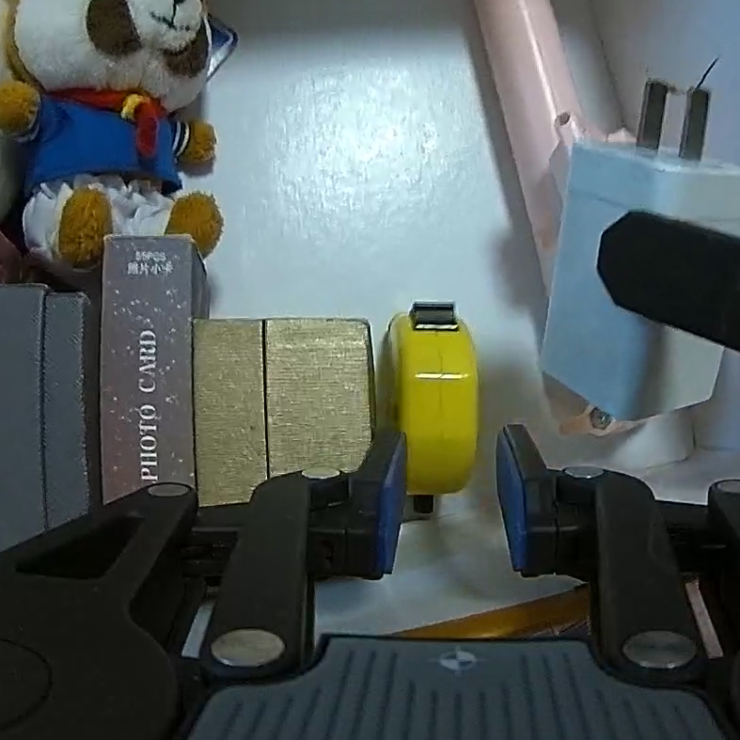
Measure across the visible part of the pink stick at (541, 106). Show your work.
Real size: about 2.7 cm
Opposite edges: (503, 116), (577, 97)
Size in the image = sqrt((577 - 503)^2 + (116 - 97)^2) = 76 px
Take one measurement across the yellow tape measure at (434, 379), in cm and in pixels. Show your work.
Real size: about 4.9 cm
Opposite edges: (429, 303), (443, 496)
Size in the image = sqrt((443 - 429)^2 + (496 - 303)^2) = 194 px
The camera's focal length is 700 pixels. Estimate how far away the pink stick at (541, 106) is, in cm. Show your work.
Depth = focal length * real size / size in the image = 700 * 2.7 / 76 = 24.9 cm
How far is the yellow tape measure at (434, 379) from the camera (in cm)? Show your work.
Depth = focal length * real size / size in the image = 700 * 4.9 / 194 = 17.7 cm
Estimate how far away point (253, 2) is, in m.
0.233
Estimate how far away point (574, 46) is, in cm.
26.0
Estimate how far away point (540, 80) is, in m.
0.232
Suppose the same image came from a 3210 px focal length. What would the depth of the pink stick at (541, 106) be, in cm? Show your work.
Depth = focal length * real size / size in the image = 3210 * 2.7 / 76 = 114.0 cm
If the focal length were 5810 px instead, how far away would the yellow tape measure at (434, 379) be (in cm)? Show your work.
Depth = focal length * real size / size in the image = 5810 * 4.9 / 194 = 146.7 cm
